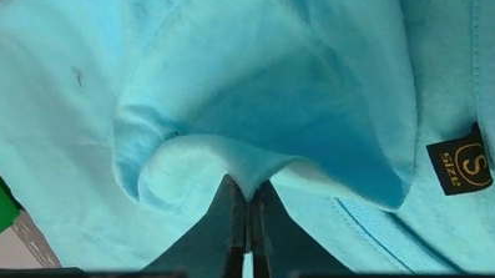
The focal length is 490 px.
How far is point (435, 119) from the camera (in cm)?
14.1
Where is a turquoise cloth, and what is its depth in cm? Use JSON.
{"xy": [297, 3], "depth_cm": 14.3}
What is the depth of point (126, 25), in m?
0.207
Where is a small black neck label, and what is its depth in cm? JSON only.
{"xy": [461, 165], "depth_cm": 13.5}
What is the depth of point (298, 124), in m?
0.173
